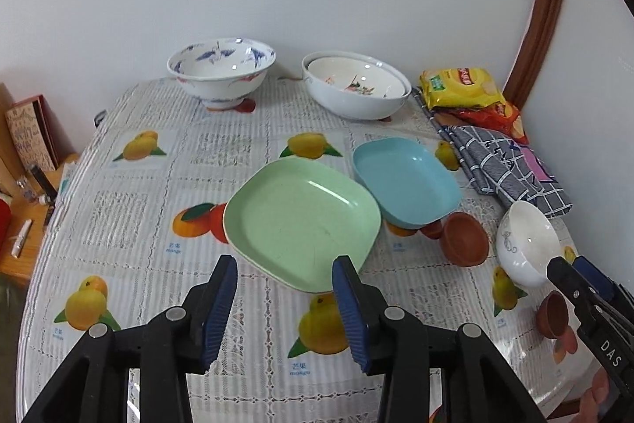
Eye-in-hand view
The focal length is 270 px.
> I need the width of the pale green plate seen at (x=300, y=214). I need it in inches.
roughly 5.7 in
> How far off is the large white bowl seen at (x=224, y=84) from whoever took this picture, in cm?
roughly 35.4 cm
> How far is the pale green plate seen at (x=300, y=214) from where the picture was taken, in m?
roughly 0.292 m
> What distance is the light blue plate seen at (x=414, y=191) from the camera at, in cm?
roughly 33.5 cm
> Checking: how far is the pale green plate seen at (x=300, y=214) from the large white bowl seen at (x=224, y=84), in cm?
roughly 21.5 cm
